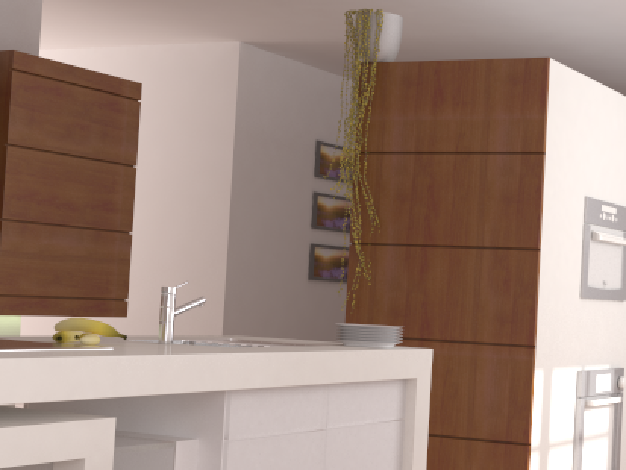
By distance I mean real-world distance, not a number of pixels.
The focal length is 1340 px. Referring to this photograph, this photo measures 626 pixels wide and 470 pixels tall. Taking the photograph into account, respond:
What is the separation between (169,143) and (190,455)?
5.05 m

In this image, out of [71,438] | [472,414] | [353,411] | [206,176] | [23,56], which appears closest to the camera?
[71,438]

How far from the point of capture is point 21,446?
3093mm

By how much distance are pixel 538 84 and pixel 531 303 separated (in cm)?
91

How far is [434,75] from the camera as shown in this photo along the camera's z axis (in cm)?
577

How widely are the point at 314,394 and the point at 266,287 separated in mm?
4616

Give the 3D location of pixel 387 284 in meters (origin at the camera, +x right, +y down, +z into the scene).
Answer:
(0.32, 0.21, 5.82)

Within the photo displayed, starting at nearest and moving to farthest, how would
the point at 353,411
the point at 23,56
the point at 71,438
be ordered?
1. the point at 71,438
2. the point at 353,411
3. the point at 23,56

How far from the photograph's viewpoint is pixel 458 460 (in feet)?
18.3

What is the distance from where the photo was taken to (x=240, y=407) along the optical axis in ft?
12.5

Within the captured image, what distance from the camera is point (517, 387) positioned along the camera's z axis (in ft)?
17.9

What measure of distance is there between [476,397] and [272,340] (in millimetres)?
1159

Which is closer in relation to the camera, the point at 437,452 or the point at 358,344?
the point at 358,344

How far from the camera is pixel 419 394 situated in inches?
183

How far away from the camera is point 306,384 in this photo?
403 cm

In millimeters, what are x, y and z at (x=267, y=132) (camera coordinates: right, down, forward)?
(-283, -654, 8713)

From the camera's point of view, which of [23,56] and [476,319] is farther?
[23,56]

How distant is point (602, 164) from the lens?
20.0 feet

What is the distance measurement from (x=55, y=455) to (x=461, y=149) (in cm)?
291

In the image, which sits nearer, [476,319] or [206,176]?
[476,319]

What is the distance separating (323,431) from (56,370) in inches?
49.5

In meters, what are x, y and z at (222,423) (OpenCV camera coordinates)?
(-0.25, 0.52, 3.77)

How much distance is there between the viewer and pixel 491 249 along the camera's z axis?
558cm
